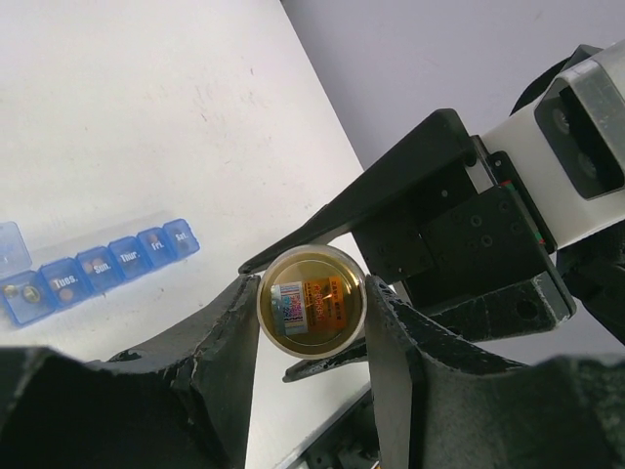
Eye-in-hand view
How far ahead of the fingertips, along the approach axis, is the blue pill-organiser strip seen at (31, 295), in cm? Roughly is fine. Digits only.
7
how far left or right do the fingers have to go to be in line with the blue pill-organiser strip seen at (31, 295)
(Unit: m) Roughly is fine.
0.22 left
